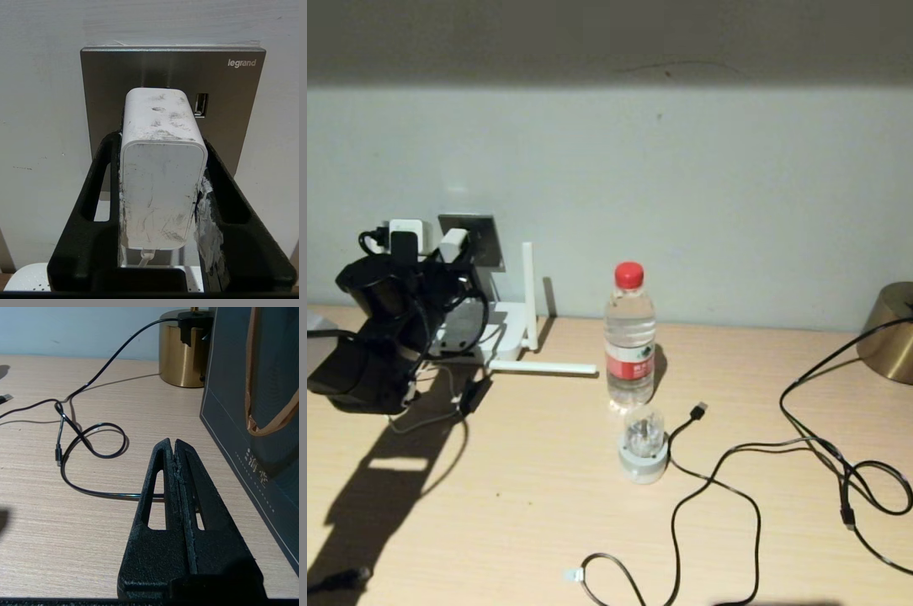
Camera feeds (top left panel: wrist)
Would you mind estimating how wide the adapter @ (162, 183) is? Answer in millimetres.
29 mm
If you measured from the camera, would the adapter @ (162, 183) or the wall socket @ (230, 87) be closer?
the adapter
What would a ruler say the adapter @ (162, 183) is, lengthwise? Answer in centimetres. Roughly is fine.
7 cm
